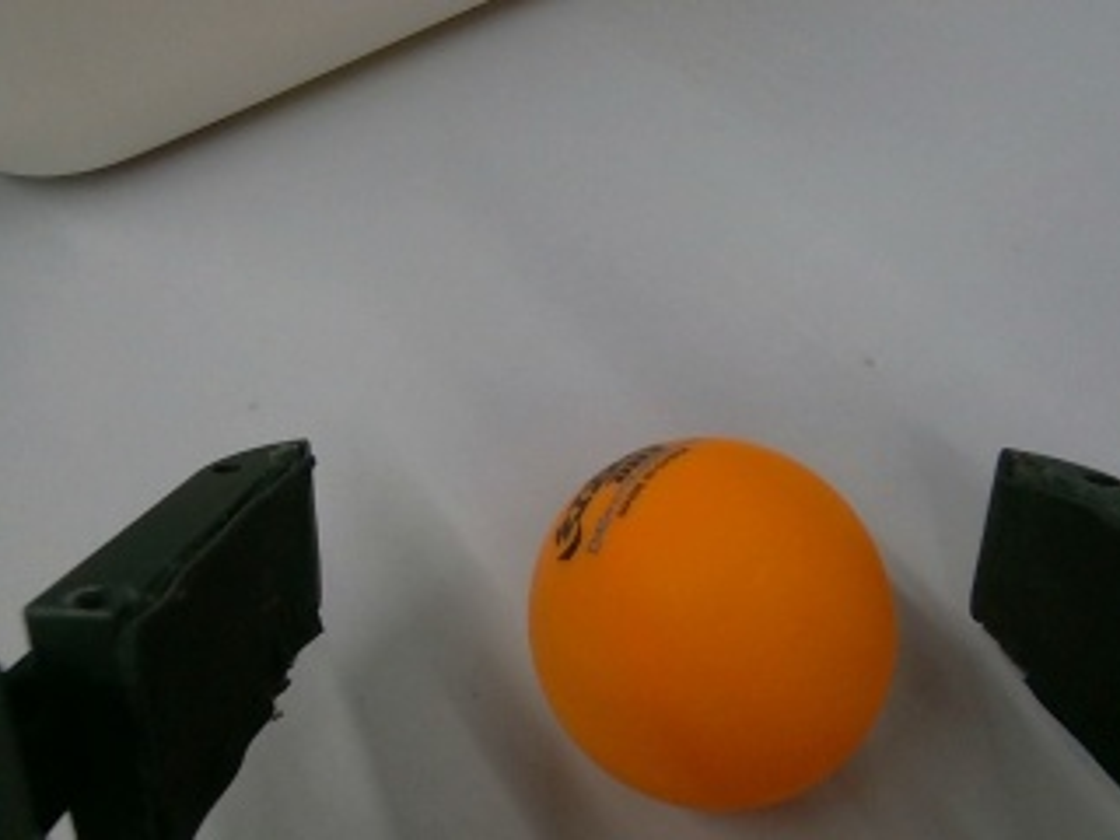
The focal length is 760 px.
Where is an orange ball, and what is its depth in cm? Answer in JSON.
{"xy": [712, 621], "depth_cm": 7.1}
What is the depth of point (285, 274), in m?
0.148
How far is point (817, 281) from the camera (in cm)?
13.9
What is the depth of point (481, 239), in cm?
15.0
